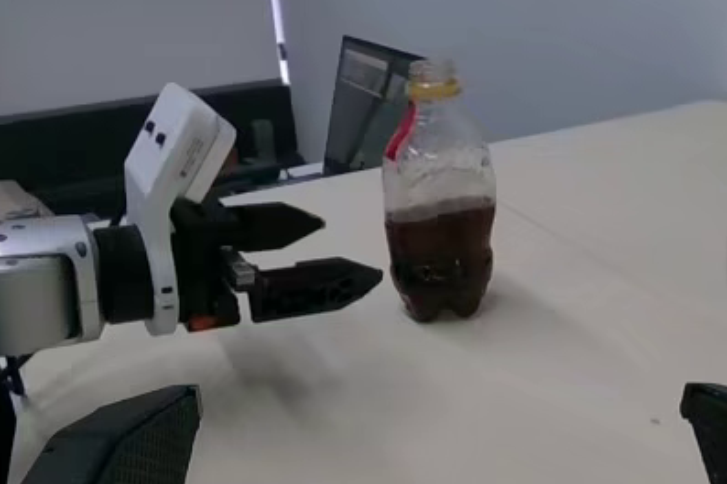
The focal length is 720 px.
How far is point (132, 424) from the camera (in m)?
0.080
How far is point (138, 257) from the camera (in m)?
0.345
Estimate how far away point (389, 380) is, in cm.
40.1
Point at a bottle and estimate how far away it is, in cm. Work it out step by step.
Position in the image: (438, 165)
Edges: (439, 63), (439, 316)
Size in the image = 316 - 63 = 253 px
Real size ≈ 14.8 cm
Distance from the camera = focal length * real size / size in the image = 720 * 14.8 / 253 = 42.1 cm
